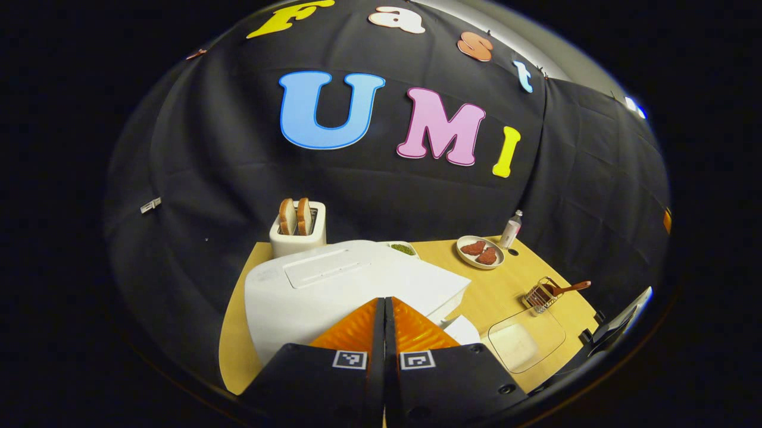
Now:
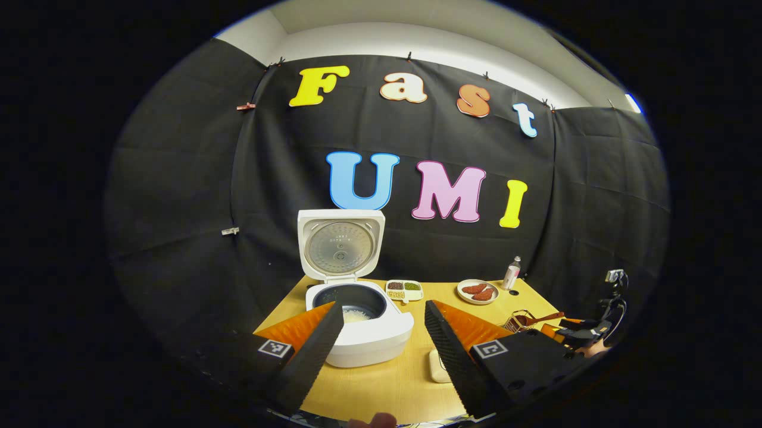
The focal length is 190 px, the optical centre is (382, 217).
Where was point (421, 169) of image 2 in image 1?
[412, 96]
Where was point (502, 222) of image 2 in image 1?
[495, 170]
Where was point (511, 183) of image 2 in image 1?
[507, 130]
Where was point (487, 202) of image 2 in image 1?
[483, 145]
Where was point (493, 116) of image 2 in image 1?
[494, 64]
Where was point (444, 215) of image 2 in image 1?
[437, 154]
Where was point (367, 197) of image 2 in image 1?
[334, 127]
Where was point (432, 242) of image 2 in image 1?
[418, 187]
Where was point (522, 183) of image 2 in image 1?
[517, 133]
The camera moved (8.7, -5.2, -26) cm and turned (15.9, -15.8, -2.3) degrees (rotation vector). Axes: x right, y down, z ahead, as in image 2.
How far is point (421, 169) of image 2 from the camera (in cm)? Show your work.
Same point in image 1: (412, 96)
Lens distortion: too large to triangulate
Depth by eye ~ 81.5 cm
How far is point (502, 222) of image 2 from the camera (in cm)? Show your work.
Same point in image 1: (495, 170)
Lens distortion: too large to triangulate
Depth by eye ~ 88.6 cm
